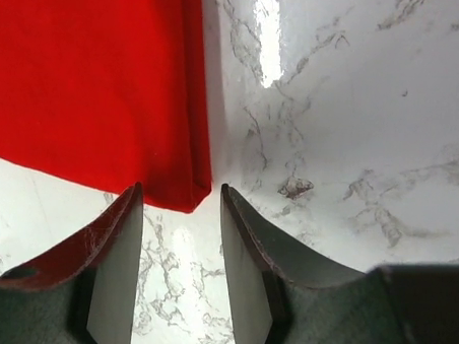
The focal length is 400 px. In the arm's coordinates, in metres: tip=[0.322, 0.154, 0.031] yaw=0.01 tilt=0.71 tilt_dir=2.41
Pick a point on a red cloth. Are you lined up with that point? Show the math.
Red cloth: pixel (33, 24)
Going straight down, the gripper lands at: (198, 182)
Error right in the picture ≈ -0.076 m
Error up in the picture ≈ 0.058 m
Picture right, in the arm's axes = (cos(yaw), sin(yaw)) = (cos(0.01), sin(0.01)) = (1.000, 0.010)
Picture up, in the arm's axes = (-sin(yaw), cos(yaw)) = (-0.010, 1.000)
Move = error right × picture right + error up × picture up = -0.076 × (1.000, 0.010) + 0.058 × (-0.010, 1.000) = (-0.077, 0.057) m
Target = tip + move = (0.322, 0.154) + (-0.077, 0.057) = (0.245, 0.211) m
Distance to move = √((-0.077)² + 0.057²) = 0.096 m
Lined up (within 0.02 m)? 0.096 ≥ 0.02, so no
